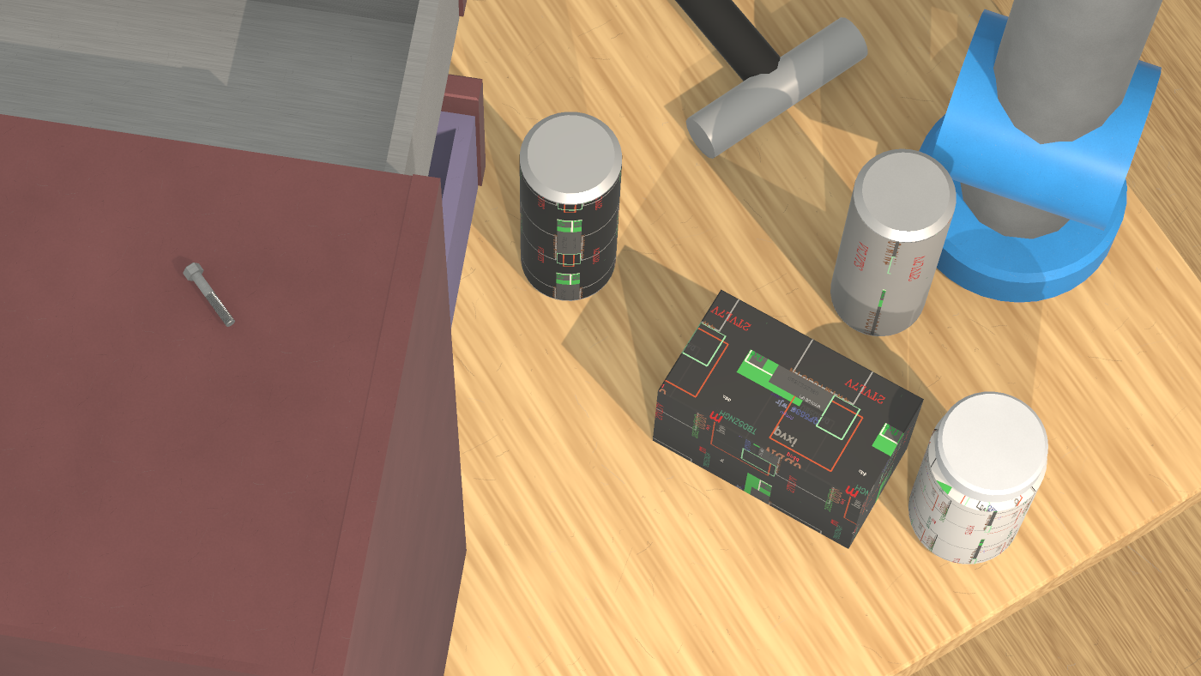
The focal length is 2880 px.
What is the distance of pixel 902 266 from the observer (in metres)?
1.503

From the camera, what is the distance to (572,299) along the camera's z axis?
159.4 centimetres

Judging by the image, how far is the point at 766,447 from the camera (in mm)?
1488

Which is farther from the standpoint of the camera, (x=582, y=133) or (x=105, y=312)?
(x=582, y=133)

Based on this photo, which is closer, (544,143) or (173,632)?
(173,632)

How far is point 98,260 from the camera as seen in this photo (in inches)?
43.43

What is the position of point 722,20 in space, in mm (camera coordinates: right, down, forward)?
(70, -181, 1641)

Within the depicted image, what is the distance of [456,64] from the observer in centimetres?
165.5

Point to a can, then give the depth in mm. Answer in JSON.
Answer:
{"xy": [892, 241], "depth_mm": 1476}

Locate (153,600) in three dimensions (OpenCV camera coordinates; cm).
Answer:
(-16.3, 9.6, 105.2)

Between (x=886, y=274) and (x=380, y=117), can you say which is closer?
(x=380, y=117)

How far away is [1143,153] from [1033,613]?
0.412m

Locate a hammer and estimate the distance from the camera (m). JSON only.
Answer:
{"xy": [763, 71], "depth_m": 1.629}

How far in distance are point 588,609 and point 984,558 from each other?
0.697 feet

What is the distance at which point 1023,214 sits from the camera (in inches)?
61.17

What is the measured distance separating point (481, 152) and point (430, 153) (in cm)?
22.0

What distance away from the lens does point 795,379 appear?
150.3 centimetres

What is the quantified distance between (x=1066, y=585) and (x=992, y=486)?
810 millimetres

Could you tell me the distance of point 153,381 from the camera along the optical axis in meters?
1.085
